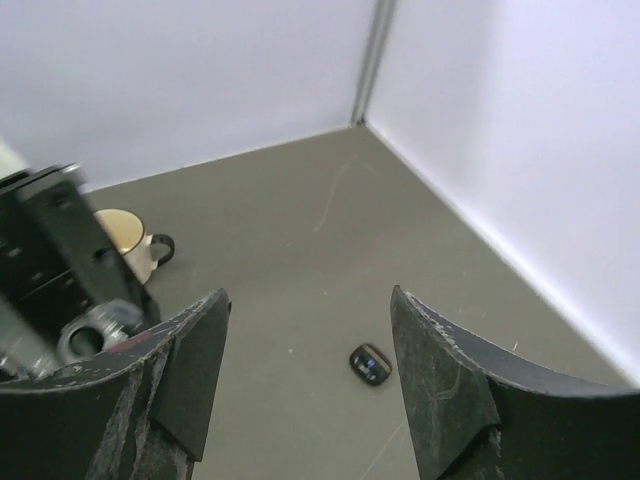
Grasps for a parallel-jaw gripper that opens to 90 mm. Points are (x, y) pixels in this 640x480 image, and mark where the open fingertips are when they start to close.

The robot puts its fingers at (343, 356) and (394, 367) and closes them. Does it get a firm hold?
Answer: Yes

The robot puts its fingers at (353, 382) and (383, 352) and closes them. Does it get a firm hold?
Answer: Yes

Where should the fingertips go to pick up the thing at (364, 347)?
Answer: [[354, 389], [383, 346]]

